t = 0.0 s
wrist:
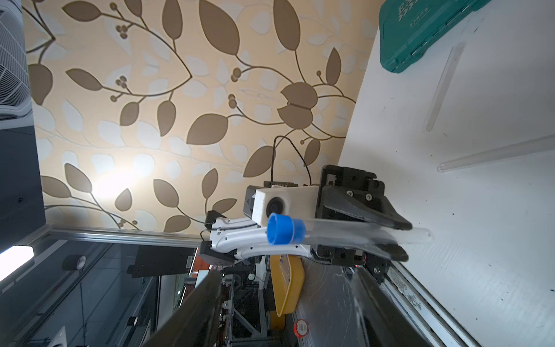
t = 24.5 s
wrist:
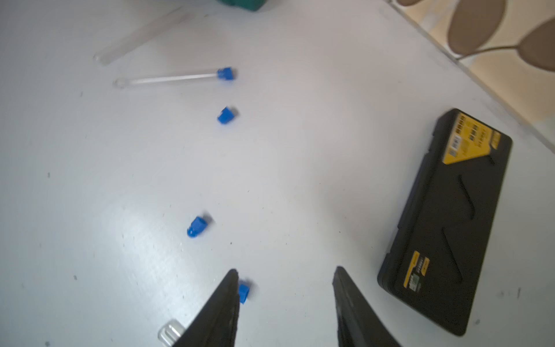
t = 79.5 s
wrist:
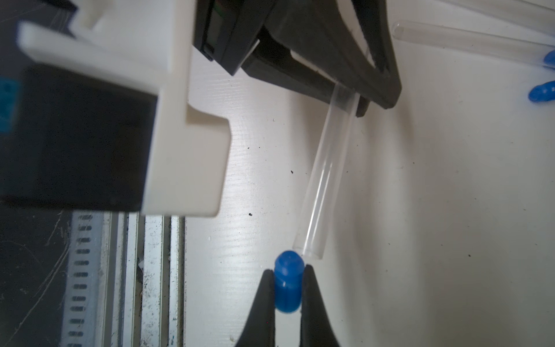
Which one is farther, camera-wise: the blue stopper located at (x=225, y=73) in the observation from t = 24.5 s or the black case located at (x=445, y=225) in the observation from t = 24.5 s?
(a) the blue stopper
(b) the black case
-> (a)
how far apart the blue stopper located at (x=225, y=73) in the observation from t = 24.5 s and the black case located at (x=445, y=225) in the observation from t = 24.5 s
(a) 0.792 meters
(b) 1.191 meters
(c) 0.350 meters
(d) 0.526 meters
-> (c)
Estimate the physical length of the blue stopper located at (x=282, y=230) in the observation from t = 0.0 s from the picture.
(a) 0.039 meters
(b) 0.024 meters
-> (b)
